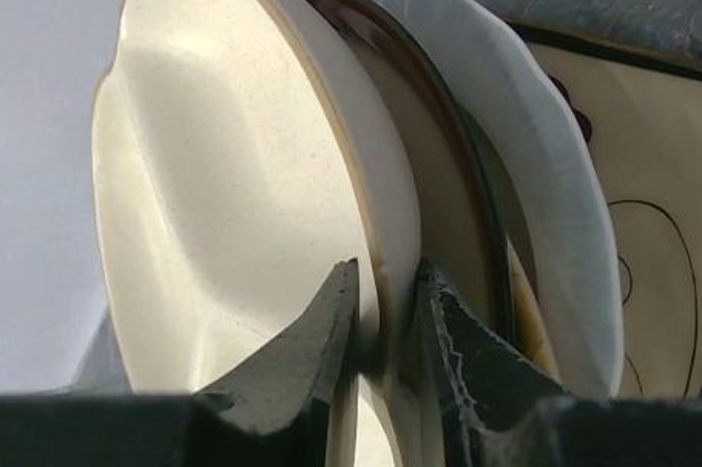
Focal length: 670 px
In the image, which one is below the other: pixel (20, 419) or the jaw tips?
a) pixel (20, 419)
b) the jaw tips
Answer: a
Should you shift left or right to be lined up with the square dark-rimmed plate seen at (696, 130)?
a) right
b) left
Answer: a
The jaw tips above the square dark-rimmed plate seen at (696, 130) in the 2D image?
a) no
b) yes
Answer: a
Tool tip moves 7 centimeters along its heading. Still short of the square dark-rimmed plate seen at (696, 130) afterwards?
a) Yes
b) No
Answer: b
